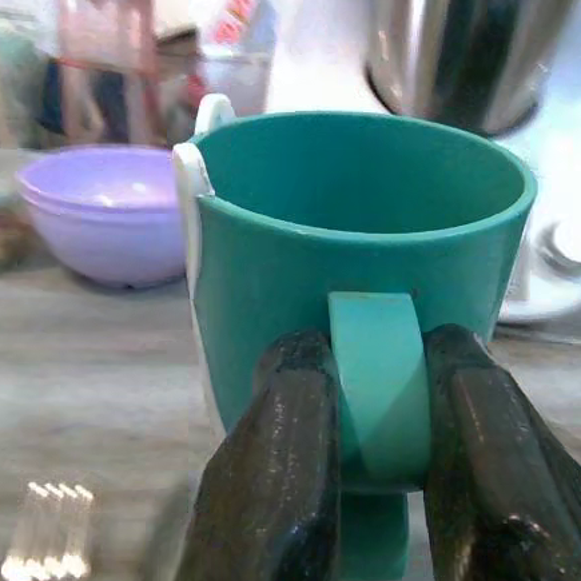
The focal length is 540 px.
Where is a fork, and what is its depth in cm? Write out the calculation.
Position in the image: (44, 566)
Edge pixels: (5, 556), (87, 576)
Apparent size = sqrt((87 - 5)^2 + (576 - 556)^2) = 84 px
Actual size ≈ 2.9 cm
Depth = focal length * actual size / apparent size = 540 * 2.9 / 84 = 18.6 cm
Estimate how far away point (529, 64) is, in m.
0.396
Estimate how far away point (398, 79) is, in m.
0.411
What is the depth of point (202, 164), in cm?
10.6
